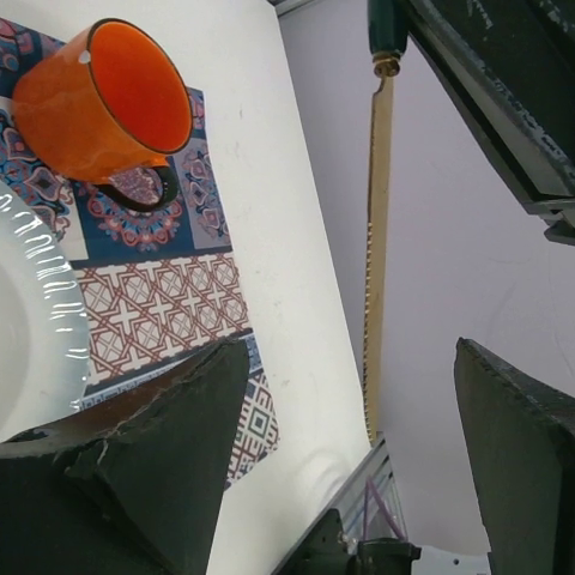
Which half of the photo could be discarded by mistake without losing the orange cup located at (101, 108), right or left?
right
In a selfie-style mirrored version of this photo, is the orange cup located at (101, 108) on the right side?
yes
